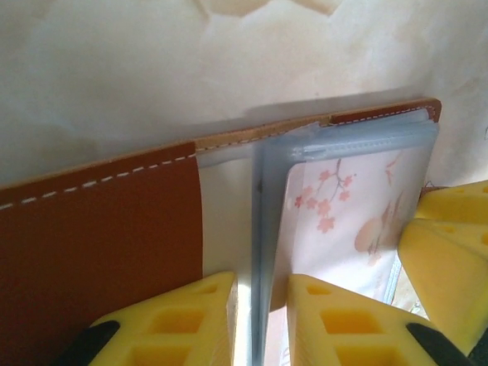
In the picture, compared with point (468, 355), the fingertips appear higher.
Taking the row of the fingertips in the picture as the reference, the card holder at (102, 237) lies above it.
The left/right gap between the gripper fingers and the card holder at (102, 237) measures 3.2 centimeters to the left.
